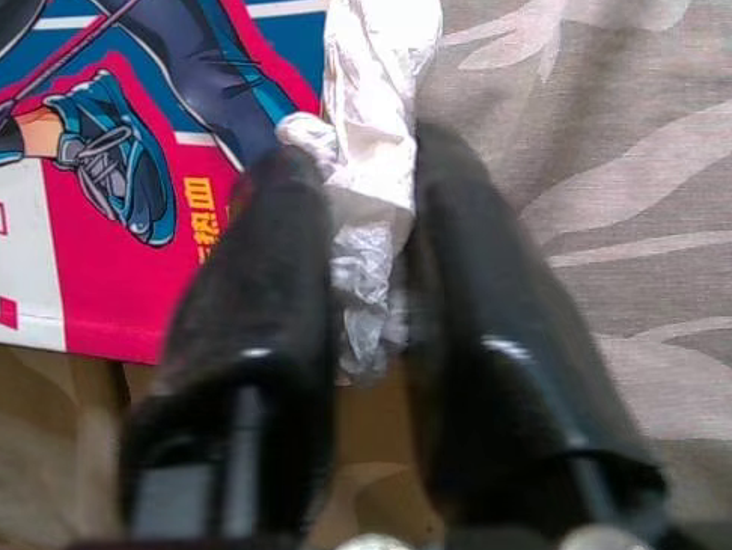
1. What's the z-distance of the spot at pixel column 395, row 68 from the camera?
A: 72 mm B: 31 mm C: 110 mm D: 47 mm
C: 110 mm
2. How far does the crumpled white plastic wrapper near column 375, row 47 lie from the point of view of this shot?
A: 36 mm B: 63 mm C: 111 mm
C: 111 mm
3. Between the spot at pixel column 661, row 145 and the crumpled white plastic wrapper near column 375, row 47, what's the distance?
A: 55 mm B: 26 mm C: 38 mm
A: 55 mm
4. Could you check if the spot at pixel column 139, row 174 is closer to the camera than 240 mm?
A: No B: Yes
B: Yes
5. How far from the camera would you say the spot at pixel column 199, row 106 is?
A: 193 mm B: 329 mm C: 66 mm D: 113 mm
D: 113 mm
6. Checking: how far is the spot at pixel column 699, row 327 from my camera right now?
A: 221 mm B: 109 mm
B: 109 mm
7. please estimate depth for the spot at pixel column 380, row 240
A: 50 mm B: 102 mm C: 12 mm D: 25 mm
B: 102 mm
